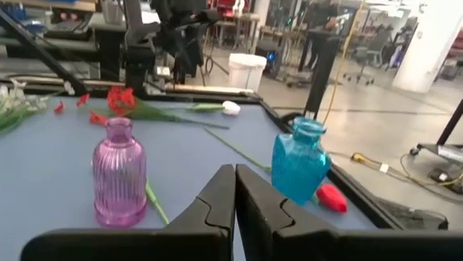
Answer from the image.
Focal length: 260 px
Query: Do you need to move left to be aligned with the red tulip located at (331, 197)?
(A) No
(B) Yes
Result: A
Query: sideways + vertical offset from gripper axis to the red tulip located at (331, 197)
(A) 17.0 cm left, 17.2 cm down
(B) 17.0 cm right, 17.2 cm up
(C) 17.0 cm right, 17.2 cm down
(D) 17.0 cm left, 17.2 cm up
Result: C
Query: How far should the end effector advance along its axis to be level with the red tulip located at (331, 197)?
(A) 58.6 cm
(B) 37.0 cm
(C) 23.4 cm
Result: C
